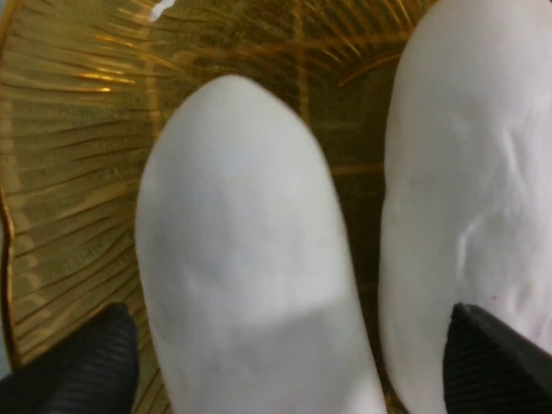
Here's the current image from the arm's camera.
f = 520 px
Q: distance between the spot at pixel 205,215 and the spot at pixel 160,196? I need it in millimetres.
12 millimeters.
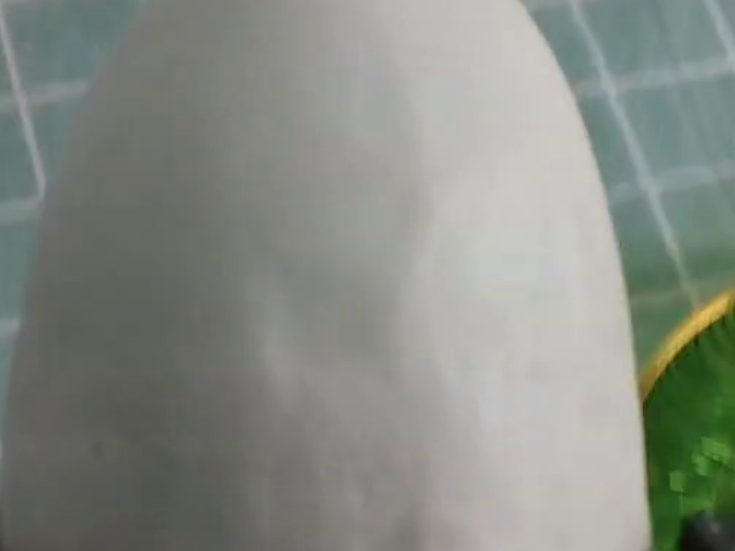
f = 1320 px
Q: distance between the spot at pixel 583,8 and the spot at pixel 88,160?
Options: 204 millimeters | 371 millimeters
371 millimeters
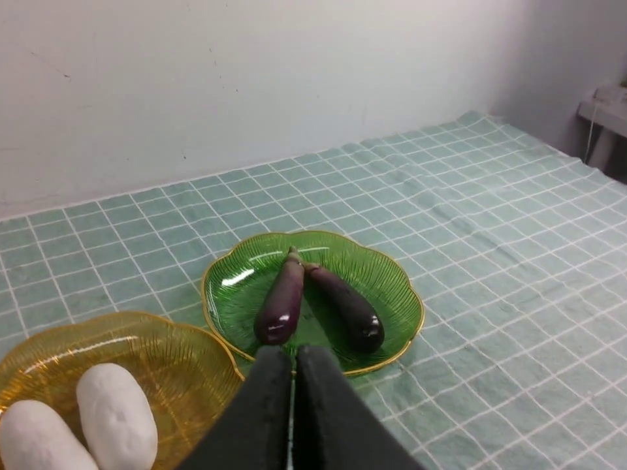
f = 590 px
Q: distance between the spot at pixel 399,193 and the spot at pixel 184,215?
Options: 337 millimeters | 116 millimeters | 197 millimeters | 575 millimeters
337 millimeters
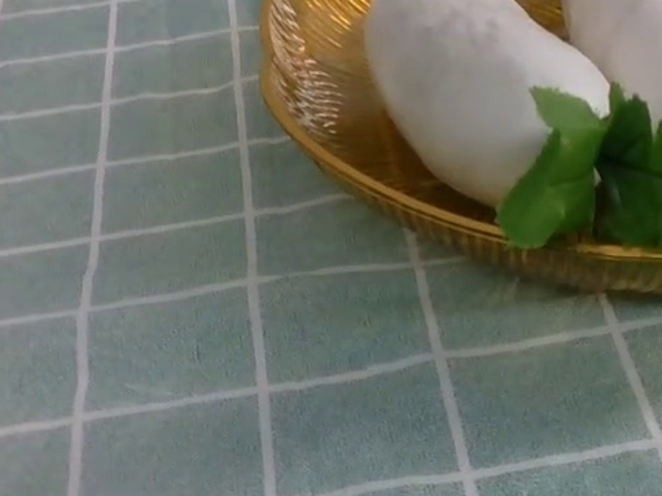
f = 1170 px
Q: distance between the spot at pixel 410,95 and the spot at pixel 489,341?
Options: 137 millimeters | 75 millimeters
75 millimeters
